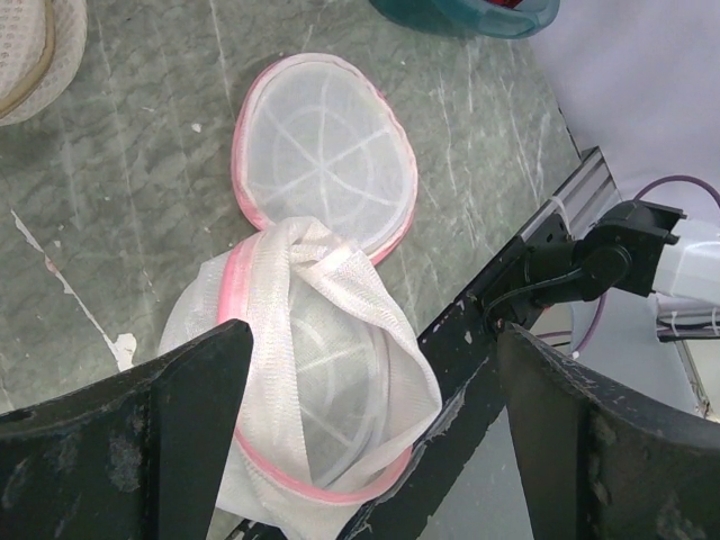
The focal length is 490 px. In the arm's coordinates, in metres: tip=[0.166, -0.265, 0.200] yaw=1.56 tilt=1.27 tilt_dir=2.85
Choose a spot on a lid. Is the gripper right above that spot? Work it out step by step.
Lid: at (327, 152)
Spot straight below the gripper: (171, 364)
Gap right in the picture ≈ 0.092 m
Gap up in the picture ≈ 0.168 m
Picture right, in the arm's axes = (cos(yaw), sin(yaw)) = (cos(1.56), sin(1.56)) = (0.011, 1.000)
Picture up, in the arm's axes = (-sin(yaw), cos(yaw)) = (-1.000, 0.011)
Move = gap right × picture right + gap up × picture up = 0.092 × (0.011, 1.000) + 0.168 × (-1.000, 0.011) = (-0.167, 0.094) m
Target = tip + move = (0.166, -0.265) + (-0.167, 0.094) = (-0.001, -0.171) m
Distance to move = √((-0.167)² + 0.094²) = 0.192 m
Lined up (within 0.02 m)? 0.192 ≥ 0.02, so no
